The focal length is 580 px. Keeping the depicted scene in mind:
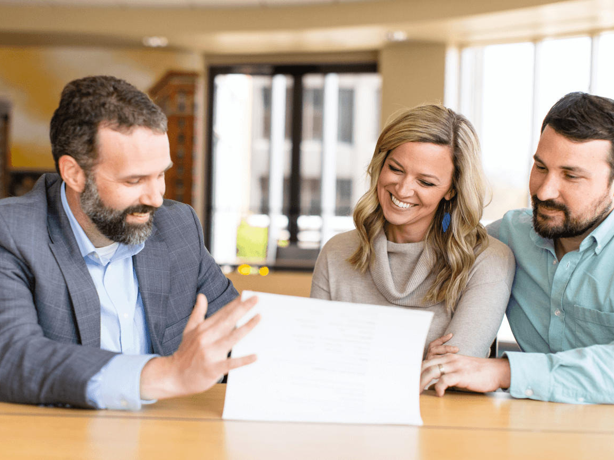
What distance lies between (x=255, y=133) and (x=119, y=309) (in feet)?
19.1

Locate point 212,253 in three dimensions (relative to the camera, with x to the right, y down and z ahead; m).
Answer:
(-1.15, 0.29, 7.10)

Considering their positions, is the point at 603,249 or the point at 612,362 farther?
the point at 603,249

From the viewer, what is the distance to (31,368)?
1083 millimetres

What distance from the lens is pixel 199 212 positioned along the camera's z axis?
7.12 m

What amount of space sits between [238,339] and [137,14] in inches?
236

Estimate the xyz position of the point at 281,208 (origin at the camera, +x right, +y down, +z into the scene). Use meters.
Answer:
(-0.30, -0.26, 7.00)

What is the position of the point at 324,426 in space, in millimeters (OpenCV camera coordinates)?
(31, 348, 1031)

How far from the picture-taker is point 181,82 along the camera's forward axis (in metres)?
6.90

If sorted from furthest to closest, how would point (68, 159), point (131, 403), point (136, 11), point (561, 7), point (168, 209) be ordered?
point (136, 11) → point (561, 7) → point (168, 209) → point (68, 159) → point (131, 403)

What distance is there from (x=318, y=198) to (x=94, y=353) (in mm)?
5891

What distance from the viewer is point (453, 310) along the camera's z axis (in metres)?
1.65

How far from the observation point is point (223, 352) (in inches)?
40.2

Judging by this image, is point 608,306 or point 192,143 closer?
point 608,306

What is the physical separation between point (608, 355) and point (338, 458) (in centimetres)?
71

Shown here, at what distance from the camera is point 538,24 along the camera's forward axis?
18.8 ft

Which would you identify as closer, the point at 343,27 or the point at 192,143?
the point at 343,27

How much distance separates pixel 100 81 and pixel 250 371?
2.44 ft

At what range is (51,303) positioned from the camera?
126 centimetres

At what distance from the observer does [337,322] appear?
108cm

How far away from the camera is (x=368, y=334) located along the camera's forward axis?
109 cm

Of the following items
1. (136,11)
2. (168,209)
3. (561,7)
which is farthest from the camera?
(136,11)

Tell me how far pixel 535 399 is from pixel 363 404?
1.46ft
